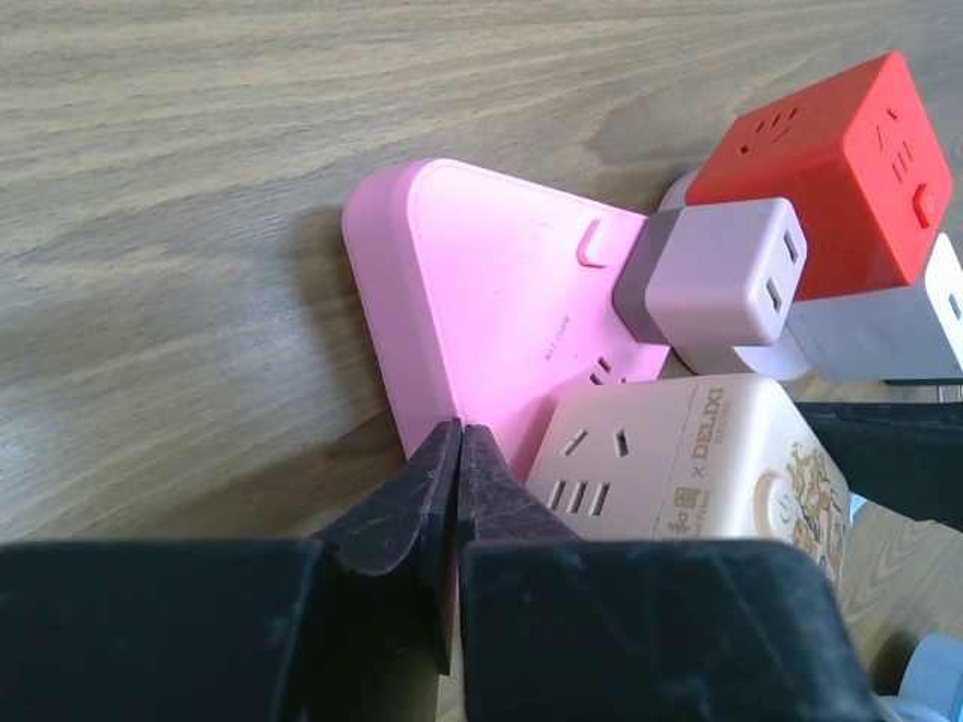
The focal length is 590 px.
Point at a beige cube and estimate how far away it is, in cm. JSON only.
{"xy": [662, 468], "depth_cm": 12.0}
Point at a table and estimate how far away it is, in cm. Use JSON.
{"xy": [182, 226], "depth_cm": 15.3}
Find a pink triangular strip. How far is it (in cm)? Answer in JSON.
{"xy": [482, 288], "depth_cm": 15.1}
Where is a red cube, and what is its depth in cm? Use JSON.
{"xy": [820, 167], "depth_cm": 17.7}
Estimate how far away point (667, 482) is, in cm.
11.7
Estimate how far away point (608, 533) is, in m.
0.121
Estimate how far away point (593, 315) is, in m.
0.178
